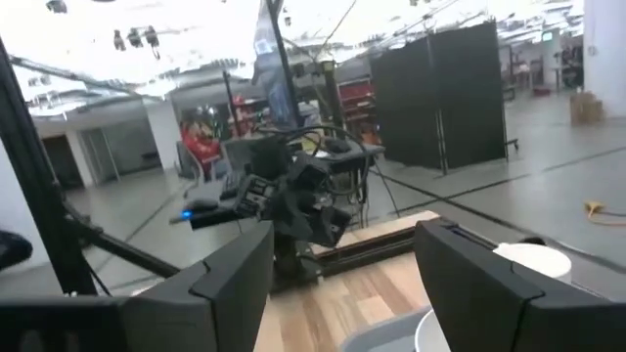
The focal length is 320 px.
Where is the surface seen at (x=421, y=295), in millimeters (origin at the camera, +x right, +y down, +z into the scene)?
(175, 194, 521)

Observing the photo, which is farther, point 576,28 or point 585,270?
point 576,28

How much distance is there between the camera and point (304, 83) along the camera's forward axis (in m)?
1.566

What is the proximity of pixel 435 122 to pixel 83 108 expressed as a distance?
433.4 centimetres

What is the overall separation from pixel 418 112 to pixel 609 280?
2843 mm

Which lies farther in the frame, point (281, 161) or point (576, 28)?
point (576, 28)

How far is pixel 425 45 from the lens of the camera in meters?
3.722

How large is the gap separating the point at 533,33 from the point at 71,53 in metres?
6.224

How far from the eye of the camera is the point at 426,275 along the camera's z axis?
0.095 meters

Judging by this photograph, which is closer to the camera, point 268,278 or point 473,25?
point 268,278

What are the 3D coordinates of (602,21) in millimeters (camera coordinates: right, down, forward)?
(4002, -2182, 4402)

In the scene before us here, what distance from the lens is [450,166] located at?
4.022m

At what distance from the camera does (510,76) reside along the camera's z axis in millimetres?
4852

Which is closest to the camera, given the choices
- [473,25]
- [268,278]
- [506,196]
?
[268,278]

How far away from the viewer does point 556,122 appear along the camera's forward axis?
5243 mm

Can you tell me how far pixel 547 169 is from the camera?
353.4 cm

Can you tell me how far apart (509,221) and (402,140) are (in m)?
2.316

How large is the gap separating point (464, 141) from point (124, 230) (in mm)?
4422

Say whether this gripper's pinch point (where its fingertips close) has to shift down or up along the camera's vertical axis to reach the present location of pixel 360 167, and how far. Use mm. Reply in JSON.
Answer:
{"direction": "up", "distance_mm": 55}

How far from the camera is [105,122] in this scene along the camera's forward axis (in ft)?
12.917

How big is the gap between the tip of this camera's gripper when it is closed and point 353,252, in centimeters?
59.6

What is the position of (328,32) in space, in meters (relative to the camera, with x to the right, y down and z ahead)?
(0.180, -1.929, 4.226)

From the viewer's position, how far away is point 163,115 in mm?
3960

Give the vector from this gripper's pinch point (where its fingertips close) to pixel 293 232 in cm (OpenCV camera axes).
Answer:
(-3.8, 5.3, 30.7)

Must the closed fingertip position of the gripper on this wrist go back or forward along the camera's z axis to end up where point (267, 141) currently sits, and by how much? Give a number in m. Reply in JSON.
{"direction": "forward", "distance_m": 0.389}

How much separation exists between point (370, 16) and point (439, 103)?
151.4cm

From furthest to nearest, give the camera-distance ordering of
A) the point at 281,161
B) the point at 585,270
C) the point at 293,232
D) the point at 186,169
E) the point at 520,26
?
the point at 520,26 > the point at 186,169 > the point at 585,270 > the point at 281,161 > the point at 293,232
